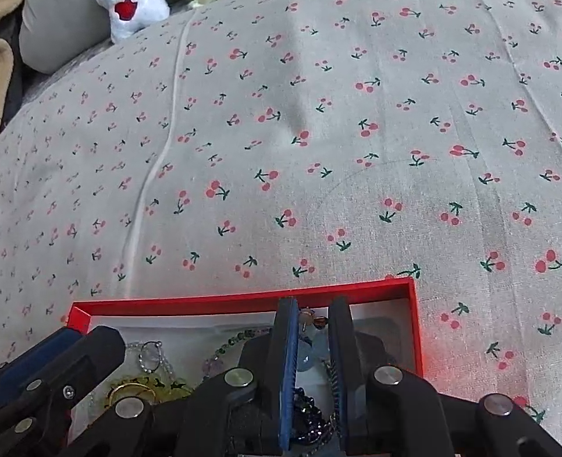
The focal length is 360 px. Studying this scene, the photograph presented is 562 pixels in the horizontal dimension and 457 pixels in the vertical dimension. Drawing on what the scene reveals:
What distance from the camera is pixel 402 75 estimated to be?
24.4cm

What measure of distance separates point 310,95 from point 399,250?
14.0 cm

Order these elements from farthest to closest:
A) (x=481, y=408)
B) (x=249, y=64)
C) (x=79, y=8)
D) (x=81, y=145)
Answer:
(x=79, y=8) → (x=81, y=145) → (x=249, y=64) → (x=481, y=408)

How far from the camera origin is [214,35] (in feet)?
1.07

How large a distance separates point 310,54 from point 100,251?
0.23 m

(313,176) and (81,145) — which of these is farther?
(81,145)

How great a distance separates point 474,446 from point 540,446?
0.053 ft

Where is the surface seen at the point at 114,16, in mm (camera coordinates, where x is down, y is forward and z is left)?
(-344, 472, 285)

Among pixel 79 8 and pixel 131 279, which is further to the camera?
pixel 79 8

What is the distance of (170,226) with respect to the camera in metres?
0.24

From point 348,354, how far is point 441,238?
0.11m

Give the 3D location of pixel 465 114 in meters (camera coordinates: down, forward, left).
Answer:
(-0.078, 0.211, -0.124)

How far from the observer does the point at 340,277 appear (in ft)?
0.61

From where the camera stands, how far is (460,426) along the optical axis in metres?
0.06

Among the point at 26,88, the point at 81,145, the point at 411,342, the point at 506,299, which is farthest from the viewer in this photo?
the point at 26,88

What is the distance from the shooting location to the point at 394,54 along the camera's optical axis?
0.25m

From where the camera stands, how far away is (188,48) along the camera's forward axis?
334mm

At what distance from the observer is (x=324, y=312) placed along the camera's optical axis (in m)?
0.14

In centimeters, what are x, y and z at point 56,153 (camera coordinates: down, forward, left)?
(-9.0, 37.7, 28.3)

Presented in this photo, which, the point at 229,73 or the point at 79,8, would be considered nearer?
the point at 229,73

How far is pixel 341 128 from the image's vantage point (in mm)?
238

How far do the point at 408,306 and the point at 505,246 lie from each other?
7.6 cm

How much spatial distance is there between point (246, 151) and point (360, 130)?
0.266 ft
